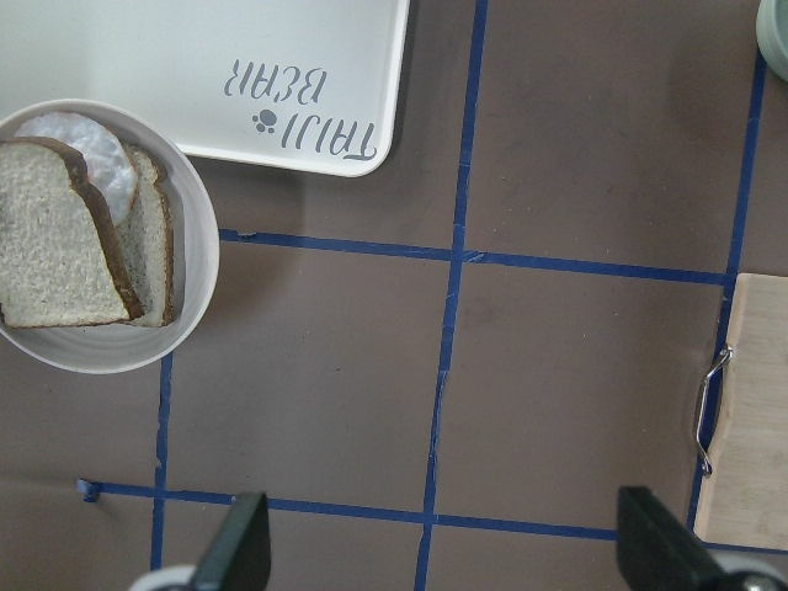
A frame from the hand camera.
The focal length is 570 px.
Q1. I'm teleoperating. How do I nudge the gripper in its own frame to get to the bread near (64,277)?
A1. Left by 24 centimeters / up by 4 centimeters / forward by 23 centimeters.

